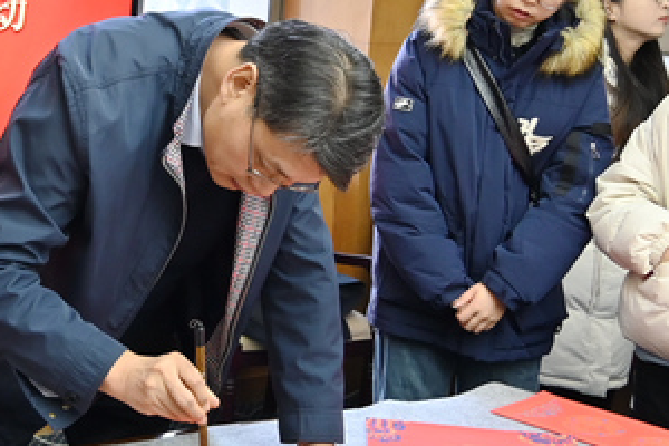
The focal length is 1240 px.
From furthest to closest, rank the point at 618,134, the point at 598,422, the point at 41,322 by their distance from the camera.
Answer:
the point at 618,134
the point at 598,422
the point at 41,322

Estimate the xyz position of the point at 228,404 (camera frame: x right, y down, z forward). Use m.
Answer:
(-0.24, 0.41, 2.79)

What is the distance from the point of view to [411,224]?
2.22 metres

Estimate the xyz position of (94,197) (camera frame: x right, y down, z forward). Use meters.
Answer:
(-0.28, -0.03, 1.45)

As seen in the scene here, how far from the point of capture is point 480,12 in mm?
2283

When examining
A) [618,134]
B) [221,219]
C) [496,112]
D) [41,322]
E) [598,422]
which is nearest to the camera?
[41,322]

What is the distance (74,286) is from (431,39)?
0.97 meters

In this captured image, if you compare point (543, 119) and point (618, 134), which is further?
point (618, 134)

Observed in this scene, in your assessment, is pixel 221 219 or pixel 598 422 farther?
pixel 598 422

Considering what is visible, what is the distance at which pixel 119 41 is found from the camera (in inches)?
58.6

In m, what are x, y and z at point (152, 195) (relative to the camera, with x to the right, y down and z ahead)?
(-0.22, -0.03, 1.50)

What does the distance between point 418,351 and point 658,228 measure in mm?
467

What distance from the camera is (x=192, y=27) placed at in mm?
1531

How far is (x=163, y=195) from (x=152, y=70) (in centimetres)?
15

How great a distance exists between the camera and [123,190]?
1.47m

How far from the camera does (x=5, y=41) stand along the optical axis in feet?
9.54

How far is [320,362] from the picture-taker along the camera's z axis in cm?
163

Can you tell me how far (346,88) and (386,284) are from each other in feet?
3.21

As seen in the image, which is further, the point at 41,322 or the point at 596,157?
the point at 596,157

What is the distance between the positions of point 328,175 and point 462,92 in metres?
0.92

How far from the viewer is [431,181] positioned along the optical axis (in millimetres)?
2270

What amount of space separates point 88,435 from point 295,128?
616mm

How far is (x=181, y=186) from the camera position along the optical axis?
148cm
